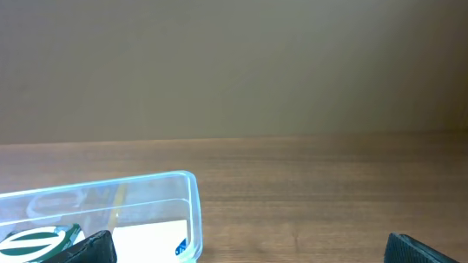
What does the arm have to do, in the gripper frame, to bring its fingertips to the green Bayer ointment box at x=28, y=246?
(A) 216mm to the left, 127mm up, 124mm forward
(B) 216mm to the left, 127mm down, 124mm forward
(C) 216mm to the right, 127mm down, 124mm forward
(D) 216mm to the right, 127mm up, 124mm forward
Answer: B
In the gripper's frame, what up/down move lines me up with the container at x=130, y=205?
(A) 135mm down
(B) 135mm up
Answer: A
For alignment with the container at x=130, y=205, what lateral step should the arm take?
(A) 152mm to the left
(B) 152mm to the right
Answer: A
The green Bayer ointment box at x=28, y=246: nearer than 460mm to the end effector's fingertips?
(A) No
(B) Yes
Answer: B
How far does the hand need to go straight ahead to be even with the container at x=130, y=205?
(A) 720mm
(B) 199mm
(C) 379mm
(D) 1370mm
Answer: B
